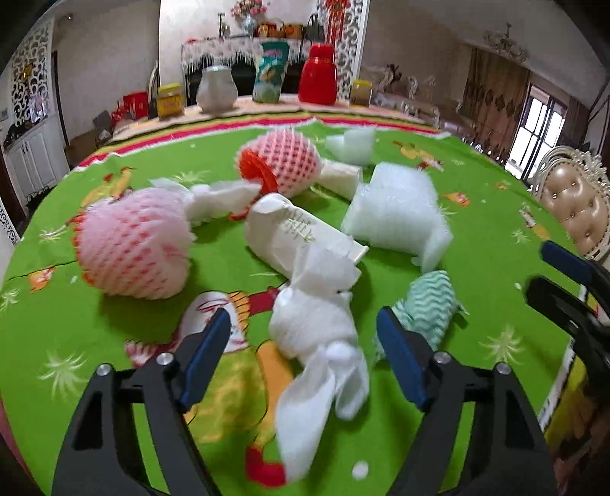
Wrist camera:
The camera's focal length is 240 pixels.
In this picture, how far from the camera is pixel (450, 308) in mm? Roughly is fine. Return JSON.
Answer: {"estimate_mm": 136}
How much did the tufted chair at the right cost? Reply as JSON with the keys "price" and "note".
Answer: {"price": null, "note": "The price of the chair can't be told from the photo."}
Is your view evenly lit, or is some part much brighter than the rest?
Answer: The window at the right is much brighter than the rest of the room.
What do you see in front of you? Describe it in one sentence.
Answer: A table with a bright green patterned cloth holds pink foam netting, white wrapping material and other crumpled items, with jars, a green pouch and a red container towards the back and dark gripper fingers in the foreground.
